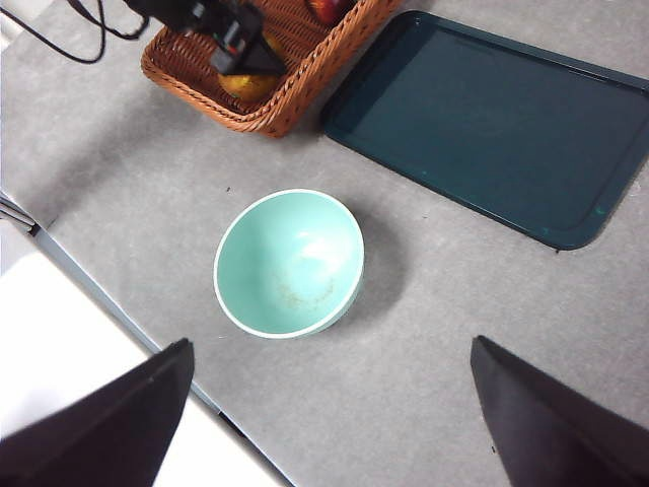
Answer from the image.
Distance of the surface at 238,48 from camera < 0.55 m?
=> Yes
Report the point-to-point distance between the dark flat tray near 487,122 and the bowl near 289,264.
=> About 0.213 m
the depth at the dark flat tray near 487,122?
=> About 0.401 m
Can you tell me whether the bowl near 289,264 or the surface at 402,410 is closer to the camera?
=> The surface at 402,410
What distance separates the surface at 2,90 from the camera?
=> About 0.635 m
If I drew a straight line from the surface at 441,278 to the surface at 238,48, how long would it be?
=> About 0.267 m
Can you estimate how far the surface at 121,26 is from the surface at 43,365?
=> About 0.442 m
